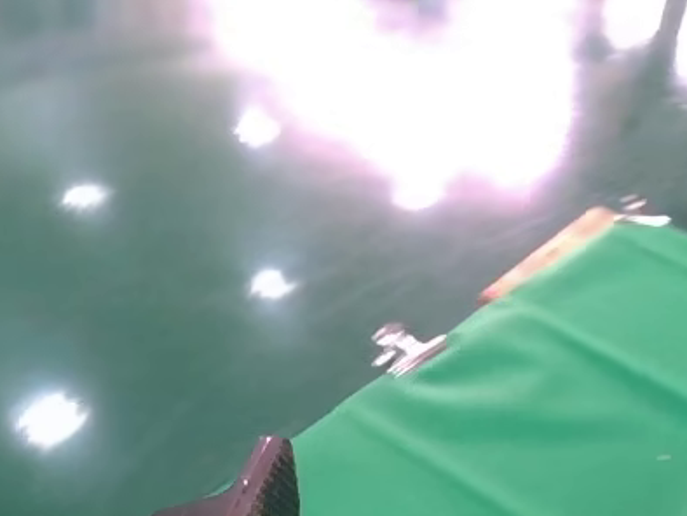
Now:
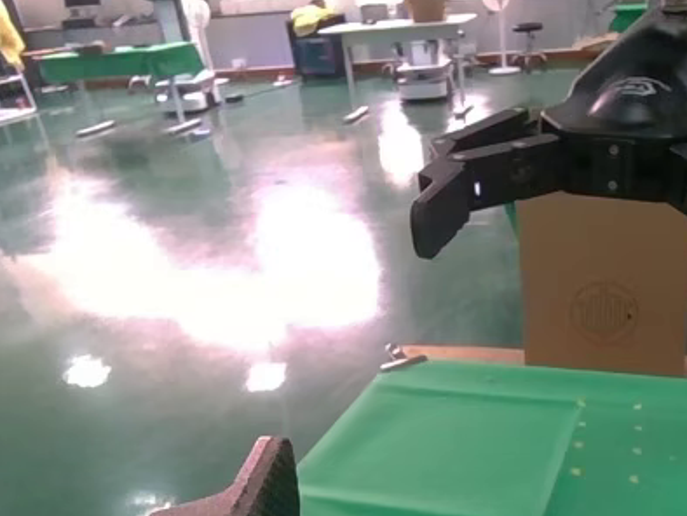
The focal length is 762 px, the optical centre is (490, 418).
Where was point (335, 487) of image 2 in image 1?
[556, 314]
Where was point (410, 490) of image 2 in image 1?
[628, 346]
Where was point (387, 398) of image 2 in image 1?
[618, 249]
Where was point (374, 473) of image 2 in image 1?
[595, 316]
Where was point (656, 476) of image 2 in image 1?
out of view
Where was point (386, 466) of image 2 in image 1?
[608, 314]
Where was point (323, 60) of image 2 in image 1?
out of view
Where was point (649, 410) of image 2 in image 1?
out of view
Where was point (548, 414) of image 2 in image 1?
out of view
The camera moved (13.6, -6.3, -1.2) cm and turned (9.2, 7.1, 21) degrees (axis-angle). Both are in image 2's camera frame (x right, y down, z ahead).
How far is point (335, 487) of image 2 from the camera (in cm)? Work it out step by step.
In image 1: (556, 314)
Lens distortion: small
Without the rotation = (556, 314) rotated by (-9.2, -7.1, -21) degrees = (444, 435)
Shift in x = 444 − 335 = 109 px
Pixels from centre = 444 − 490 = -46 px
Depth = (focal length × move right − pixels from centre × move ahead) / shift = (762 × 13.6 − (-46) × (-1.2)) / 109 = (10363.2 − 55.2) / 109 = 10308 / 109 = 94.6 cm
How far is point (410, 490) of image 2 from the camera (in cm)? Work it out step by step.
In image 1: (628, 346)
Lens distortion: small
Without the rotation = (628, 346) rotated by (-9.2, -7.1, -21) degrees = (521, 439)
Shift in x = 521 − 410 = 111 px
Pixels from centre = 521 − 490 = 31 px
Depth = (focal length × move right − pixels from centre × move ahead) / shift = (762 × 13.6 − 31 × (-1.2)) / 111 = (10363.2 − (-37.2)) / 111 = 10400.4 / 111 = 93.7 cm
